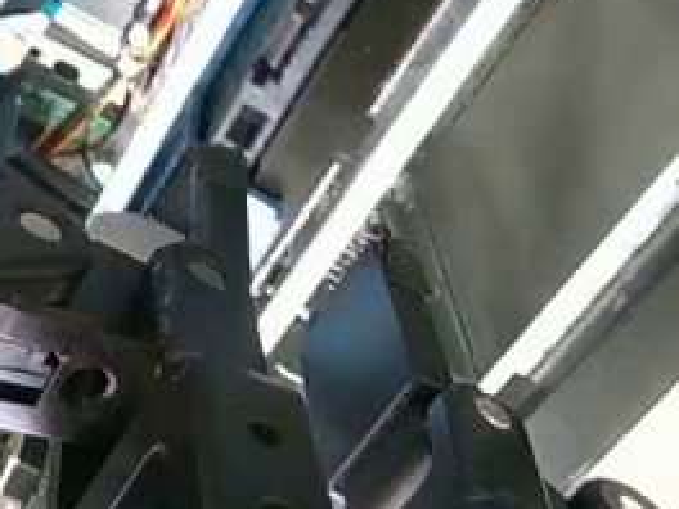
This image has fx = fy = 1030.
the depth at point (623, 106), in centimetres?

24.6

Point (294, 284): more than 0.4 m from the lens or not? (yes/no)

No.

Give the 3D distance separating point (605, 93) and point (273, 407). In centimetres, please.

18.6

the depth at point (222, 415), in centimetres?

8.8

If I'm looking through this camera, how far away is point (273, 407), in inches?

3.7

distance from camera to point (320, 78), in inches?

7.1

